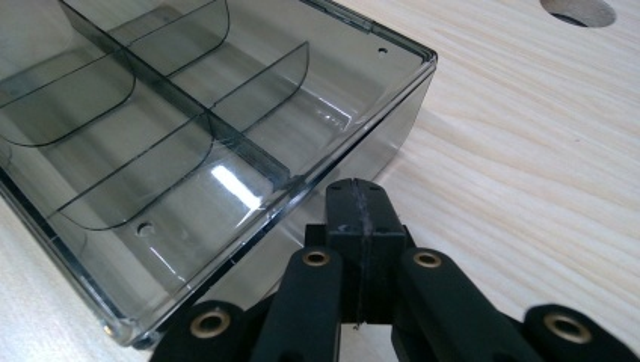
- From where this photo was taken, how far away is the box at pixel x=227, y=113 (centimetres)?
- approximately 16.9 centimetres
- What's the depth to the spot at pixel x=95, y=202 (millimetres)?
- approximately 122 millimetres
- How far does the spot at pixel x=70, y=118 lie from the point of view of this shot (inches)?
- approximately 6.4 inches
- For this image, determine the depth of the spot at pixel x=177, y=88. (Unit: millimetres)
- approximately 175 millimetres
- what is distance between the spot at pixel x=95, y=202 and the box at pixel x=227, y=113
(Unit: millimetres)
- approximately 73 millimetres
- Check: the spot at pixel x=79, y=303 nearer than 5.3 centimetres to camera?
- no
